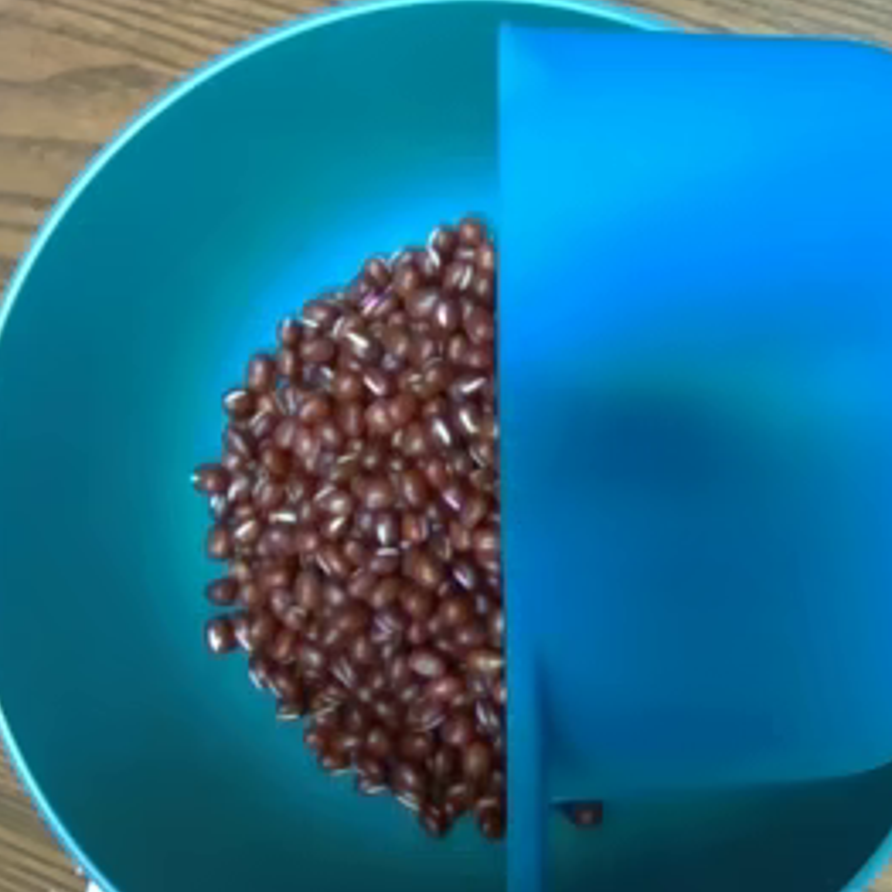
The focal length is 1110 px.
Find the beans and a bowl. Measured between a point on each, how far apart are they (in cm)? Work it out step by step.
Beans: pixel (355, 560), depth: about 22.0 cm
Bowl: pixel (35, 491), depth: about 19.2 cm
Gap in the image plane: about 5.2 cm
Depth gap = 22.0 - 19.2 = 2.8 cm
Distance = sqrt(gap in the image plane^2 + depth gap^2) = sqrt(5.2^2 + 2.8^2) = 5.9 cm
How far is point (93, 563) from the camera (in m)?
0.205
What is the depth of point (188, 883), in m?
0.191
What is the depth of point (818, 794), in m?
0.186
